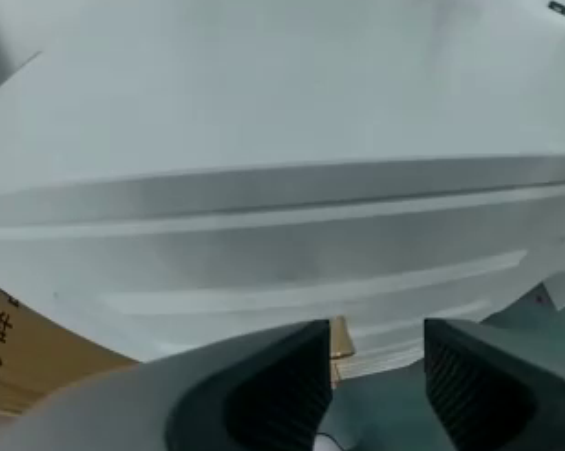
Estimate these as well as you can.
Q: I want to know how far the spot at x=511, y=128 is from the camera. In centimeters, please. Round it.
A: ~7 cm
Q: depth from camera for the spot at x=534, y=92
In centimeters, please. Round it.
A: ~8 cm
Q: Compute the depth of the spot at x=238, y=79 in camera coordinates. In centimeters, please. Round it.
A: ~10 cm
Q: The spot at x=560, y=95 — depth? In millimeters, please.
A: ~81 mm
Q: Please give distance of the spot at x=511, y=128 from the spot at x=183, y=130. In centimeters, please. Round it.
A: ~11 cm
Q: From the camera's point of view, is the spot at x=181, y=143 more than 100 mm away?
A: No
